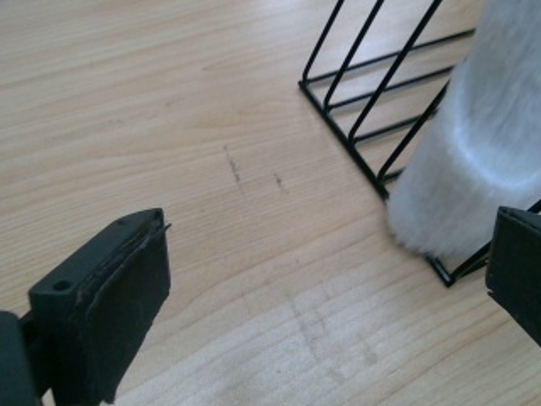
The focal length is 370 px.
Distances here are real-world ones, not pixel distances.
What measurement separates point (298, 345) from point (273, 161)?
105 millimetres

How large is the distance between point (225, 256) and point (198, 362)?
0.050 metres

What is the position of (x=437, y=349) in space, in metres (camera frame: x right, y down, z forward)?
(0.072, 0.063, 0.153)

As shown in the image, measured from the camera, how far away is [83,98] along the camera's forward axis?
0.258 metres

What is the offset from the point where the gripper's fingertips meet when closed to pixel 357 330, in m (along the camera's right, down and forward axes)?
(0.024, 0.049, 0.048)

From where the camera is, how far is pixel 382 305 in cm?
16.6

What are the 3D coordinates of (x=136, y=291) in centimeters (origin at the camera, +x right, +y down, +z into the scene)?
(-2.8, 1.9, 7.9)

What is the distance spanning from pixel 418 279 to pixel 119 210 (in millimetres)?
160

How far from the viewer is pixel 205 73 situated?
0.268 meters

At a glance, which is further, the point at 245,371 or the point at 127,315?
the point at 245,371

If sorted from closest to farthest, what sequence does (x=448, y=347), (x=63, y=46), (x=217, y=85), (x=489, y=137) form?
(x=489, y=137) → (x=448, y=347) → (x=217, y=85) → (x=63, y=46)

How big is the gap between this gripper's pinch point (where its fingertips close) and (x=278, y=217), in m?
0.083

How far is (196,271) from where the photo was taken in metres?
0.181

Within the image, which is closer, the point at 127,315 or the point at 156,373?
the point at 127,315

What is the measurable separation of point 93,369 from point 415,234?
148 millimetres

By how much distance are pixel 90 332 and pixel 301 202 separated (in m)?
0.146

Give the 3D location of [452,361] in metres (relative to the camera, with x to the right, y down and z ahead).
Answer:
(0.077, 0.067, 0.150)

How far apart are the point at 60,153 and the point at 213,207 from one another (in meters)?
0.108

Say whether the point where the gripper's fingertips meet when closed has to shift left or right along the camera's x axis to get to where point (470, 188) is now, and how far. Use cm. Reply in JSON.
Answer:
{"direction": "right", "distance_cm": 6.4}

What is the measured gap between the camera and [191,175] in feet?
0.704

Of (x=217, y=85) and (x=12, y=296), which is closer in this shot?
(x=12, y=296)

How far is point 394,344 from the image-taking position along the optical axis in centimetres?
15.6

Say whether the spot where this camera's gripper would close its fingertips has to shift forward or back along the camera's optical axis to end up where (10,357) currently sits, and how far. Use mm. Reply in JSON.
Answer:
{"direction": "back", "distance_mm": 60}

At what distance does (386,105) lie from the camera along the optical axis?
0.776ft

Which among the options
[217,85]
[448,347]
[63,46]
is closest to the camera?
[448,347]

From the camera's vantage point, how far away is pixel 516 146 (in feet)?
0.417

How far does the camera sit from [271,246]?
0.611 ft
